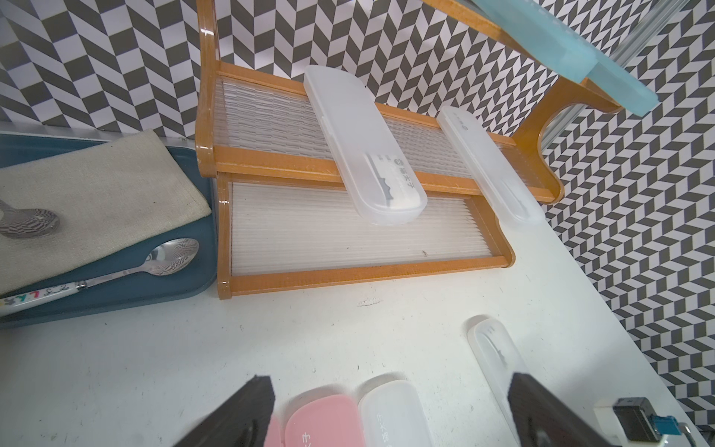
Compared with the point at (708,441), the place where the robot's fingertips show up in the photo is higher.
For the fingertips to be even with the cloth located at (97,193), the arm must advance 214 mm.
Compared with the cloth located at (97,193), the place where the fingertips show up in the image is lower.
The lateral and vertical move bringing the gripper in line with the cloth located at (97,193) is 319 mm to the left and 2 mm up.
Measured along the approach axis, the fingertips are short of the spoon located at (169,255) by 177 mm.
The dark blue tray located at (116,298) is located 308 mm from the end effector's fingertips.
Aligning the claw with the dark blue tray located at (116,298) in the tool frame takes 265 mm to the left and 77 mm down.
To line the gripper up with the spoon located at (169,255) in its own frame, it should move 230 mm to the left and 54 mm down.
